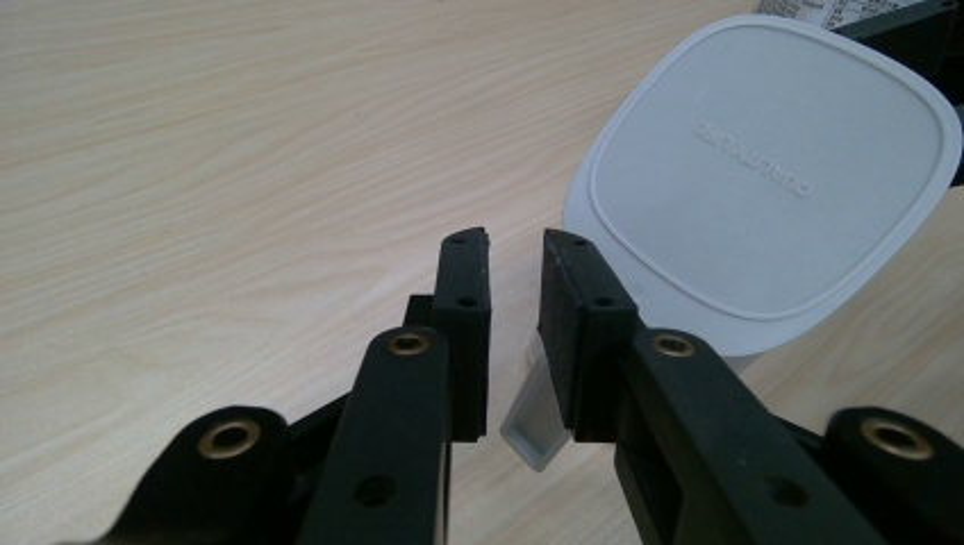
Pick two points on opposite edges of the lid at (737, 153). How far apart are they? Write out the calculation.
Actual size ≈ 7.9 cm
Edges: (654, 70), (865, 280)
Size in the image = √((865 − 654)² + (280 − 70)²) = 298 px
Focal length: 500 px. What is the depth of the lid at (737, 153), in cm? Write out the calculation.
Depth = focal length × actual size ÷ size in the image = 500 × 7.9 ÷ 298 = 13.3 cm
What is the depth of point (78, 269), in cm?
23.7
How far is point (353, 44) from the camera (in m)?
0.380
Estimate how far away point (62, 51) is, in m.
0.333
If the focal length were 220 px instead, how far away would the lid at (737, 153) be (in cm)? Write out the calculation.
Depth = focal length × actual size ÷ size in the image = 220 × 7.9 ÷ 298 = 5.8 cm
